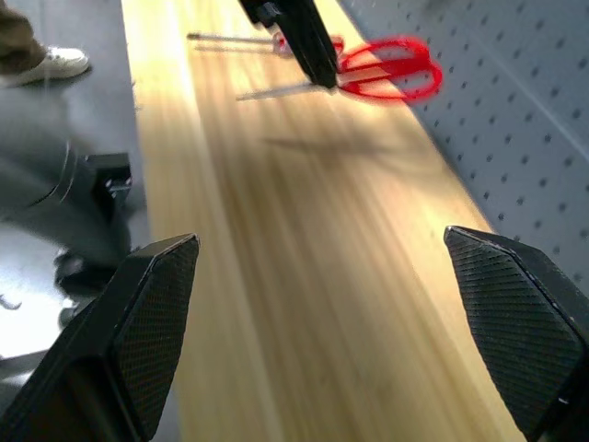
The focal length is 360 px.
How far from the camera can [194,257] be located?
102 mm

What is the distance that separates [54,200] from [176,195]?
15.5 centimetres

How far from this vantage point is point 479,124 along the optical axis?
0.338 m

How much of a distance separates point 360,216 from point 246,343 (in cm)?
14.3

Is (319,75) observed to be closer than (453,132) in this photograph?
Yes

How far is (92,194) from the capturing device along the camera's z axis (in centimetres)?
38.9

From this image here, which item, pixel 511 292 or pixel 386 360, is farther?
pixel 386 360

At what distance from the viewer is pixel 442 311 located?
268 mm

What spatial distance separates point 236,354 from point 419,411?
4.69 inches

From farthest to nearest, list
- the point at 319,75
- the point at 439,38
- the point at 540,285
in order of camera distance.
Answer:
the point at 439,38 → the point at 319,75 → the point at 540,285

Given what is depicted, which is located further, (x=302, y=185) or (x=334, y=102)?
(x=334, y=102)

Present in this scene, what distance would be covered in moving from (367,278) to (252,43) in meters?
0.302

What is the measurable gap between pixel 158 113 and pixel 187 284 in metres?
0.265

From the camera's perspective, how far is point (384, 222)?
1.008 ft

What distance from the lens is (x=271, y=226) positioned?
27.8 cm

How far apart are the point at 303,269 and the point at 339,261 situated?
3.0 cm

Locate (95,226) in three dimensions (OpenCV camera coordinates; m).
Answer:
(-0.225, 0.008, 0.415)

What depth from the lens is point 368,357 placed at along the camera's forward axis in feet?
0.775

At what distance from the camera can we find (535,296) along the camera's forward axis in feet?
0.220

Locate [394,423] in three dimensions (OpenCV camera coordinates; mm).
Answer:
(63, 123, 216)

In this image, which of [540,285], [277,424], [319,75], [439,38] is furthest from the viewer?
[439,38]

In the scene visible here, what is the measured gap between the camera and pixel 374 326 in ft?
0.818

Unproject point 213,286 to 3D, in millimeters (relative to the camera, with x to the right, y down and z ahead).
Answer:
(-51, 45, 239)
